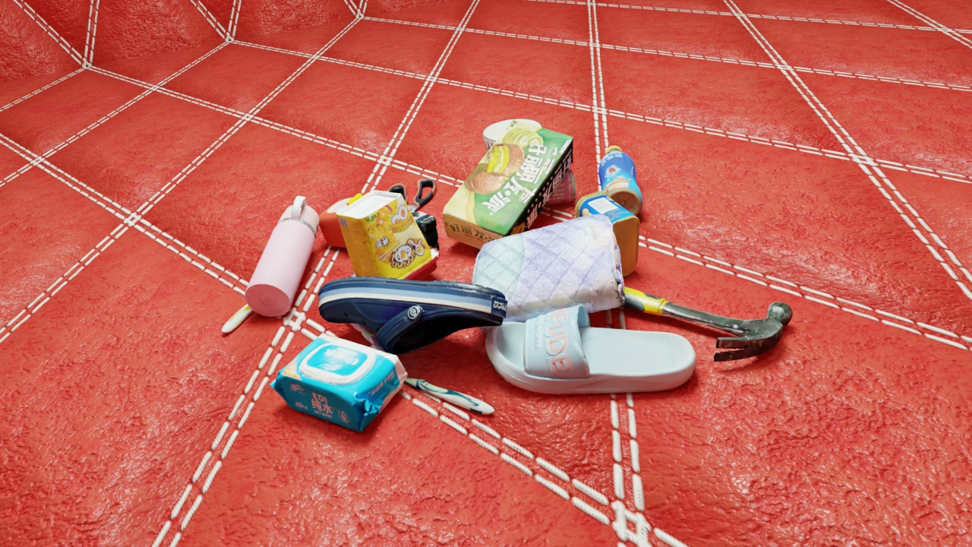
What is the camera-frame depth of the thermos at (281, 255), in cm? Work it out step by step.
Opposite edges: (305, 197), (256, 313)
Real size across the view: about 18.8 cm
Apparent size = sqrt((305 - 256)^2 + (313 - 197)^2) = 126 px
Focal length: about 700 px
Depth = focal length * real size / apparent size = 700 * 18.8 / 126 = 104.4 cm
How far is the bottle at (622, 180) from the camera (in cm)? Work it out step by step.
Opposite edges: (616, 145), (633, 213)
Real size across the view: about 12.1 cm
Apparent size = sqrt((633 - 616)^2 + (213 - 145)^2) = 70 px
Depth = focal length * real size / apparent size = 700 * 12.1 / 70 = 121.0 cm
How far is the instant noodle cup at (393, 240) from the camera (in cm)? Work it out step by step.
Opposite edges: (347, 252), (438, 252)
Real size across the view: about 13.1 cm
Apparent size = 438 - 347 = 91 px
Depth = focal length * real size / apparent size = 700 * 13.1 / 91 = 100.8 cm
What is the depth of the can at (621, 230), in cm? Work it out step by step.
Opposite edges: (578, 199), (635, 268)
Real size across the view: about 12.7 cm
Apparent size = sqrt((635 - 578)^2 + (268 - 199)^2) = 89 px
Depth = focal length * real size / apparent size = 700 * 12.7 / 89 = 99.9 cm
